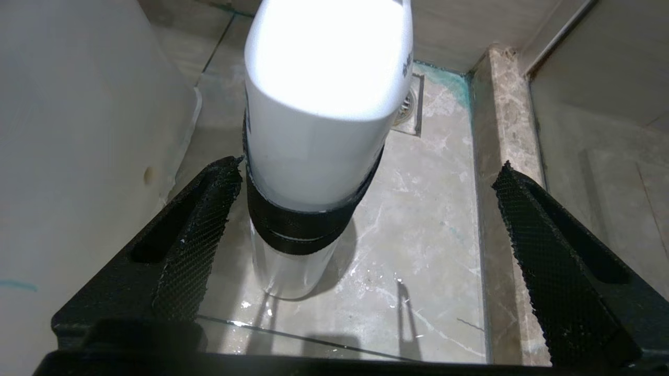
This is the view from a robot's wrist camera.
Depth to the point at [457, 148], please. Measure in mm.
400 millimetres
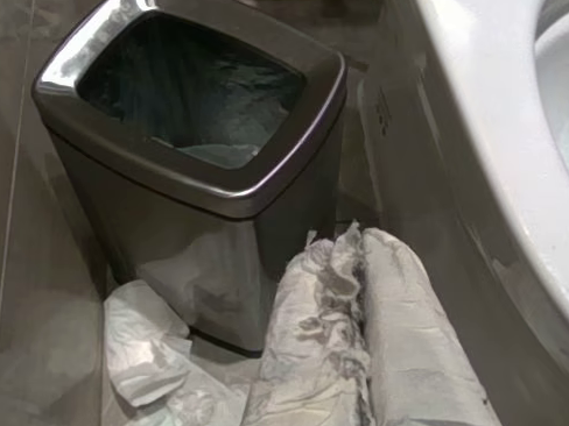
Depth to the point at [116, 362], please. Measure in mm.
789 millimetres
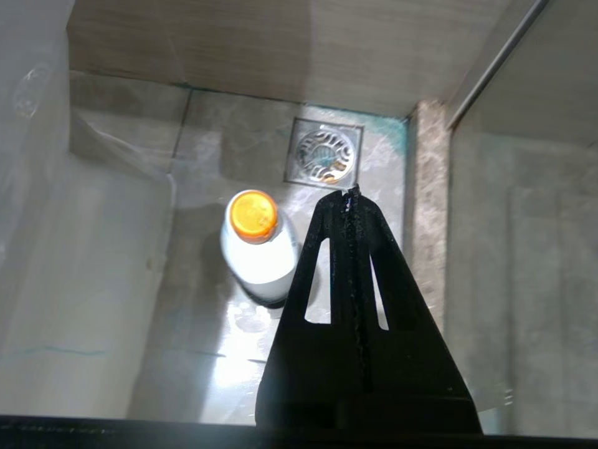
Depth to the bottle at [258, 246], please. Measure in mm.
277 millimetres
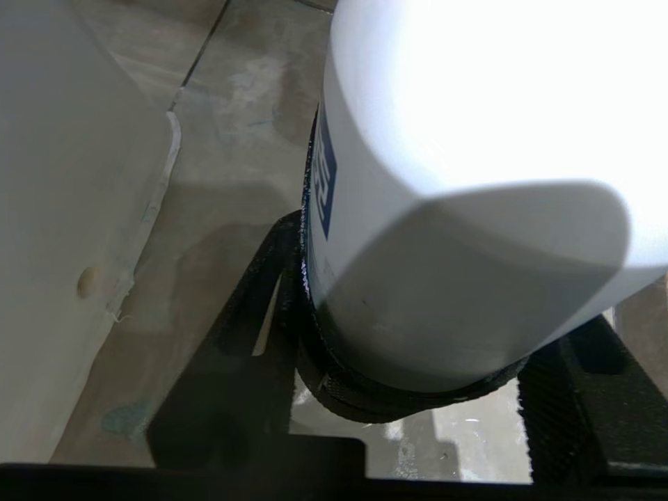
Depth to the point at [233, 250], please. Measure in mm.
278 millimetres
